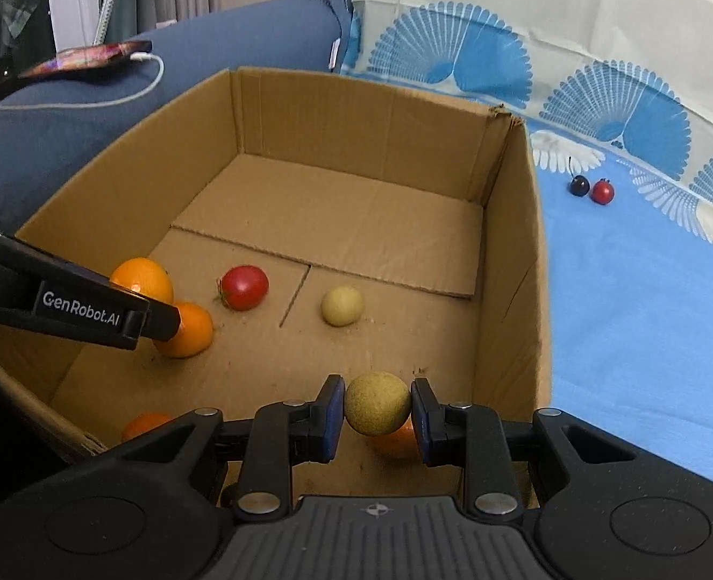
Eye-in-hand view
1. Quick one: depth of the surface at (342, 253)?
32.2 centimeters
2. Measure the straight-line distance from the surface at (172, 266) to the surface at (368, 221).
17.1 centimeters
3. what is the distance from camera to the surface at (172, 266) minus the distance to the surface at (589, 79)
-18.9 centimeters
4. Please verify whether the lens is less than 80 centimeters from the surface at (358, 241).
yes
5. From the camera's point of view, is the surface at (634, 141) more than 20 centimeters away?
yes
